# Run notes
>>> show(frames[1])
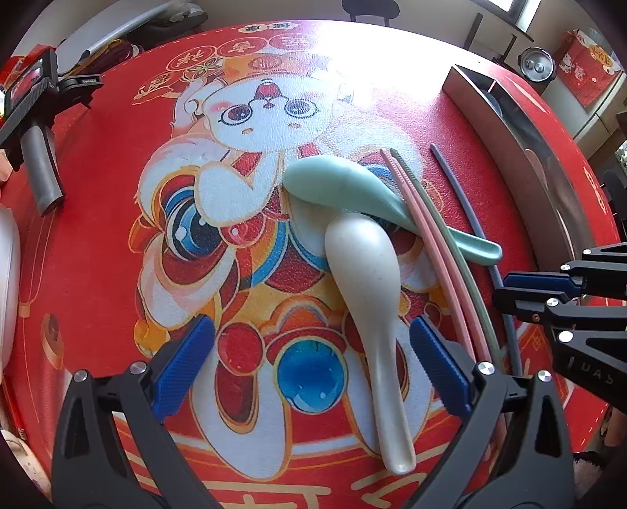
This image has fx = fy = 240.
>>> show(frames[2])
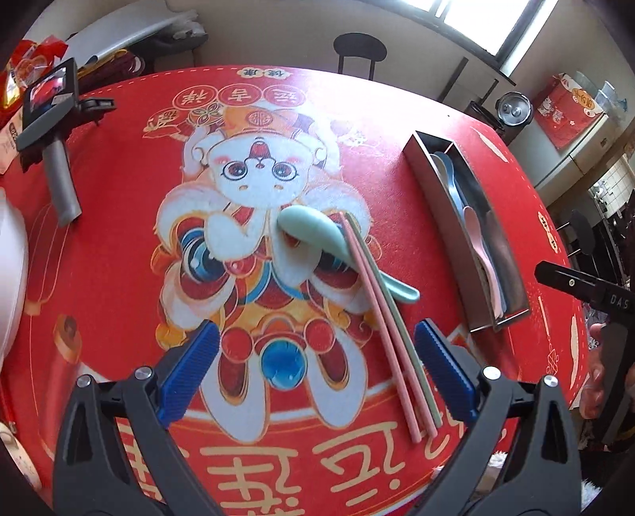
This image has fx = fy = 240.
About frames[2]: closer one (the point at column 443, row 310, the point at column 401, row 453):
The point at column 401, row 453.
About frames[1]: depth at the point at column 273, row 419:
100 mm.
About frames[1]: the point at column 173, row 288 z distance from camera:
119 mm.
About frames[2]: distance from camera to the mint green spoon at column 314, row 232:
210 mm.
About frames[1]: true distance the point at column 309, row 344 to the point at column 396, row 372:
47 mm.
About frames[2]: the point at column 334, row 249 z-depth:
212 mm.
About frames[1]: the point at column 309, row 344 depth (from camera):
115 mm.
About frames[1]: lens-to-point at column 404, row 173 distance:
140 mm.
